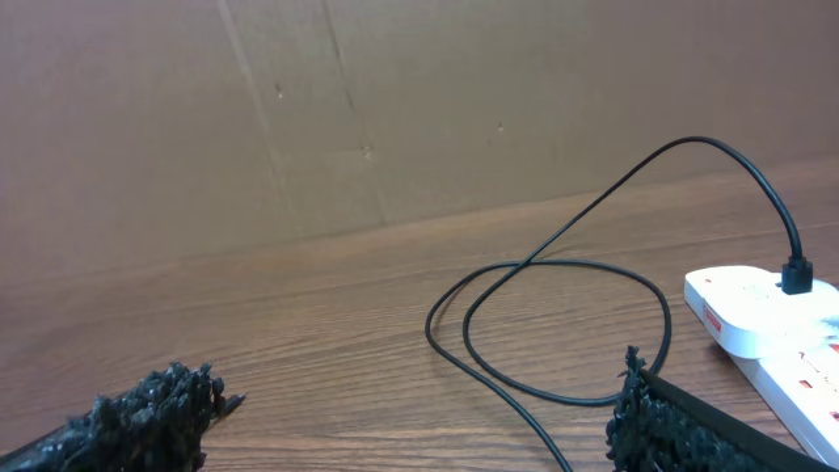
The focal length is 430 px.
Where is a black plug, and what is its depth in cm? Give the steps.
Pixel: (796, 273)
Edges: (797, 258), (797, 293)
Apparent span = 293 - 258 = 35 px
Actual span ≈ 2.2 cm
Distance from the camera = focal length × actual span / apparent span = 430 × 2.2 / 35 = 27.0 cm
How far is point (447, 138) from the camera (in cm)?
59.3
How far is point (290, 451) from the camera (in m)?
0.32
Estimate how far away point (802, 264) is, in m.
0.25
